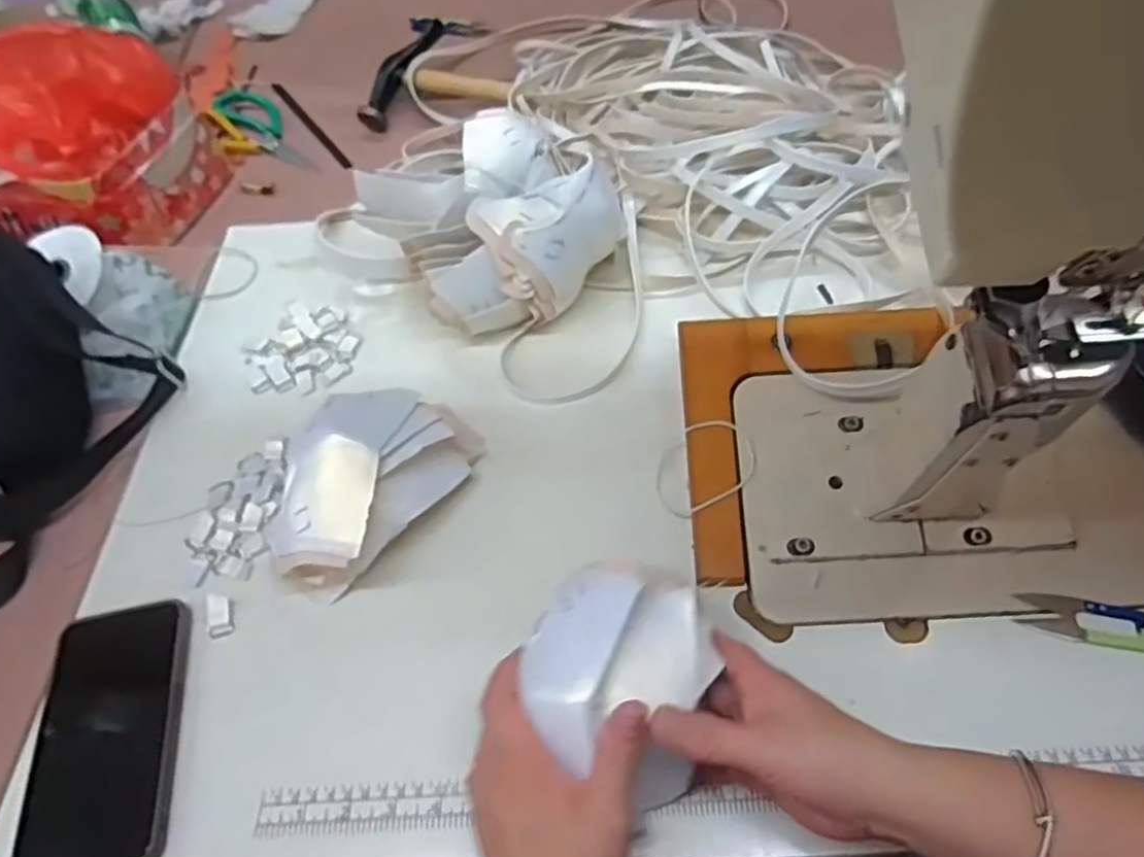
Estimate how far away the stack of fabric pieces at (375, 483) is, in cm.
47.7
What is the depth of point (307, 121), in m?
0.887
